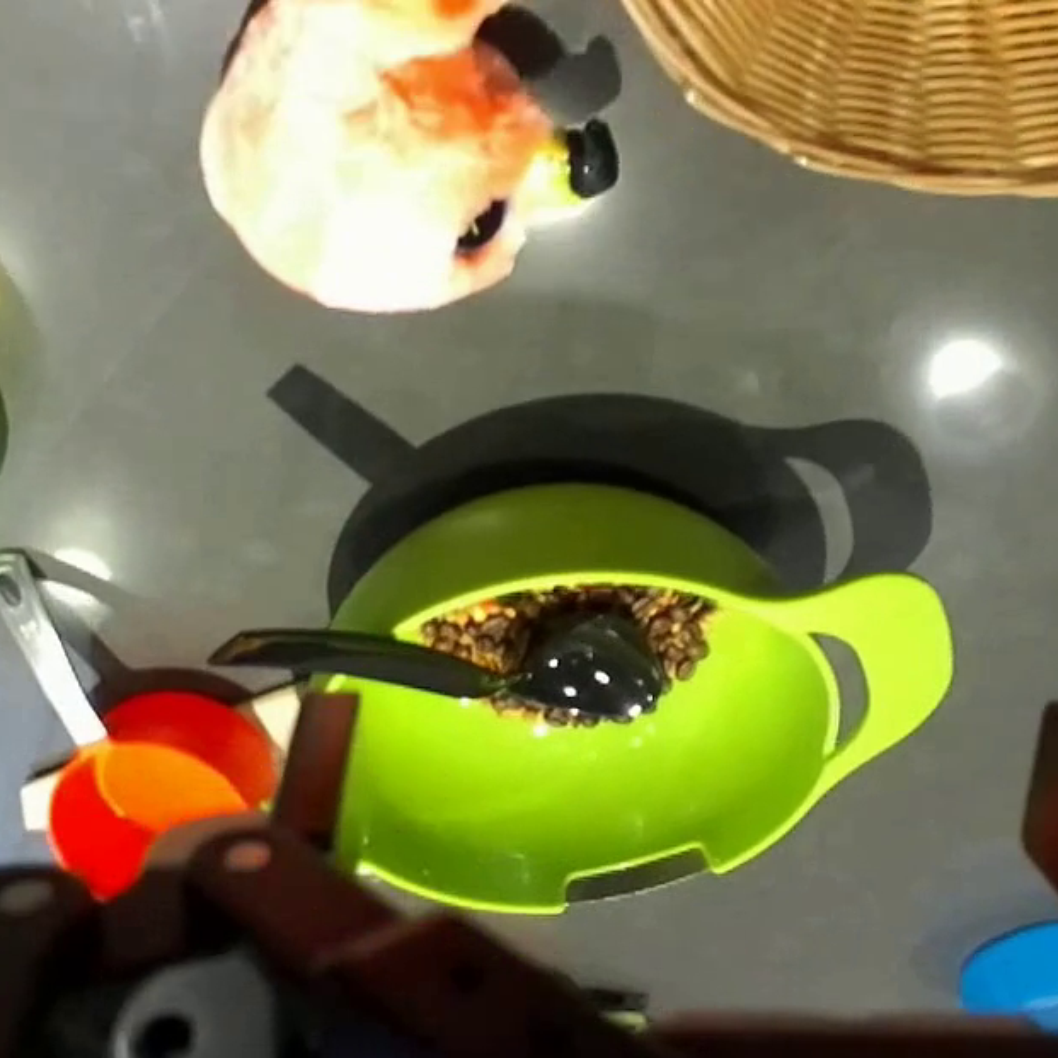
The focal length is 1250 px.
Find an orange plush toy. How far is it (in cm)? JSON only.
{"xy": [392, 159], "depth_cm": 29.3}
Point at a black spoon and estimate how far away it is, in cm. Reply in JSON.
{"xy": [588, 670], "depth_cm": 46.8}
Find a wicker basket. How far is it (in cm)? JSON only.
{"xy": [937, 96], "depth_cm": 32.8}
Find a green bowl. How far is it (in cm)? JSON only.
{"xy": [506, 806], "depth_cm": 52.2}
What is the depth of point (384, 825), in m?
0.50
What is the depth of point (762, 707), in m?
0.47
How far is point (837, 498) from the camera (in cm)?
46.5
